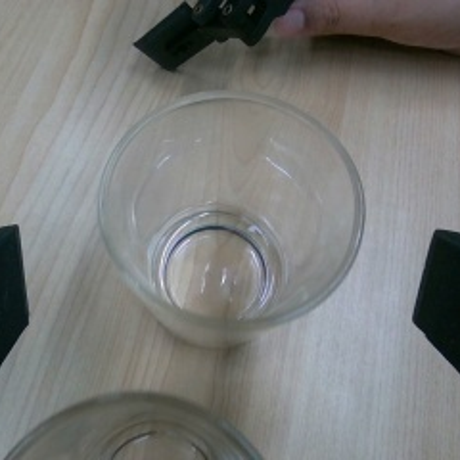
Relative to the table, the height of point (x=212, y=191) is 25 mm.
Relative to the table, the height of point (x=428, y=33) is 27 mm.
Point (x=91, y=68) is 0 mm above the table.
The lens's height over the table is 189 mm.
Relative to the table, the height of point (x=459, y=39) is 24 mm.
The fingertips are 80 mm off the table.
